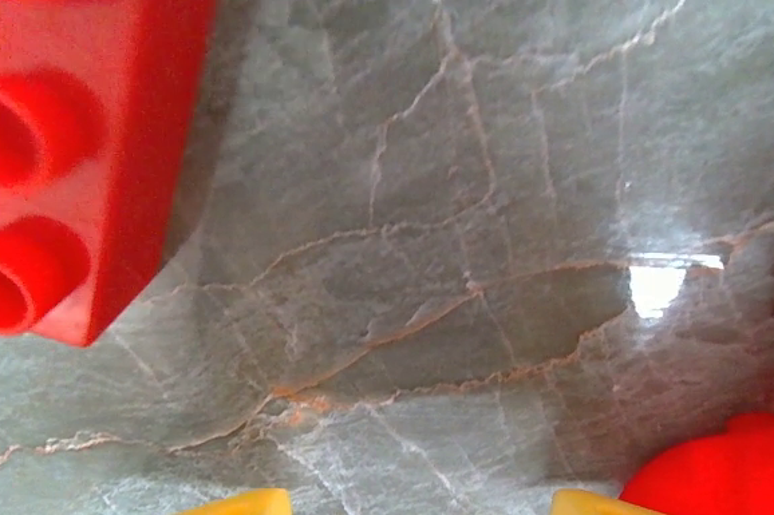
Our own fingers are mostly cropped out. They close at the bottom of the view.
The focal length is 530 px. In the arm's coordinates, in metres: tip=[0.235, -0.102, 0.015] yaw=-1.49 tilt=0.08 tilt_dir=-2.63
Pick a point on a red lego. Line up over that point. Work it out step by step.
Red lego: pixel (95, 72)
Going straight down, the gripper lands at: (418, 483)
Offset right in the picture ~ -0.028 m
Offset up in the picture ~ 0.074 m
Picture right, in the arm's axes = (cos(yaw), sin(yaw)) = (cos(-1.49), sin(-1.49)) = (0.081, -0.997)
Picture up, in the arm's axes = (-sin(yaw), cos(yaw)) = (0.997, 0.081)
Move = offset right * picture right + offset up * picture up = -0.028 * (0.081, -0.997) + 0.074 * (0.997, 0.081) = (0.072, 0.034) m
New position = tip + move = (0.235, -0.102) + (0.072, 0.034) = (0.307, -0.068) m
Length of the move = sqrt(0.072**2 + 0.034**2) = 0.080 m
Lined up already (within 0.02 m)? 0.080 >= 0.02, so no
